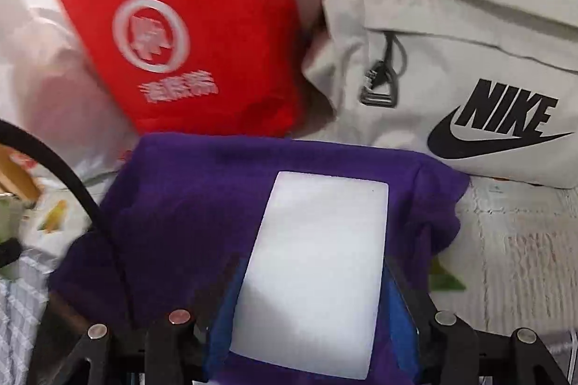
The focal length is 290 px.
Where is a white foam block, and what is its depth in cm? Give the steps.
Position in the image: (315, 280)
Opposite edges: (248, 261), (380, 283)
Apparent size = sqrt((380 - 248)^2 + (283 - 261)^2) = 134 px
Physical size ≈ 5.1 cm
Distance = focal length * physical size / apparent size = 290 * 5.1 / 134 = 11.0 cm
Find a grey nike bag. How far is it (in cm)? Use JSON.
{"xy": [470, 71], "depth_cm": 18.2}
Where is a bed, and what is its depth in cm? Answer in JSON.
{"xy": [541, 243], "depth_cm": 19.5}
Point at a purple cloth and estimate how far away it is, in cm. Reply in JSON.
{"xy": [193, 207], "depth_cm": 27.3}
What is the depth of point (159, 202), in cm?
28.2
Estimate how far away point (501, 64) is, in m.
0.172
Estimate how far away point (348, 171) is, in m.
0.248
